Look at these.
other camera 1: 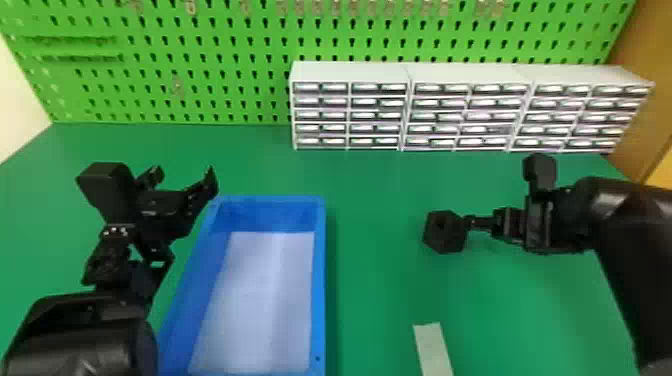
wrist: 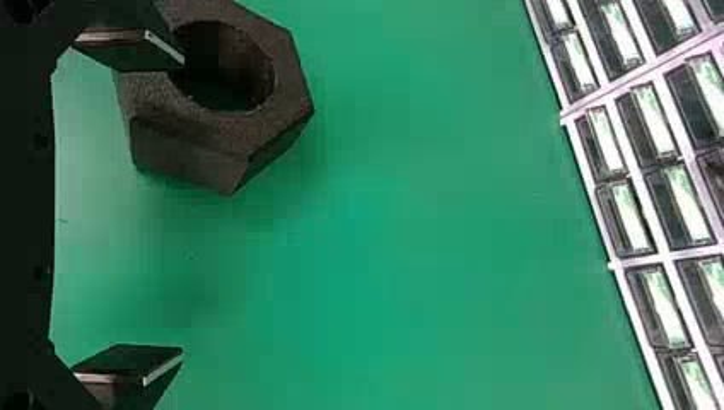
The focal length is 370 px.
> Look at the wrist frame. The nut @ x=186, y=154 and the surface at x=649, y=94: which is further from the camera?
surface at x=649, y=94
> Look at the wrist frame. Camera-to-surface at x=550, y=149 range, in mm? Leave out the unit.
383
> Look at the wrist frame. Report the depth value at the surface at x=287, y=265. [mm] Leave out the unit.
217
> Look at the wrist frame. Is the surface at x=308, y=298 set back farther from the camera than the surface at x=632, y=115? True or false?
False.
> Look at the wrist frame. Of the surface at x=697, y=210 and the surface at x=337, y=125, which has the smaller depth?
surface at x=337, y=125
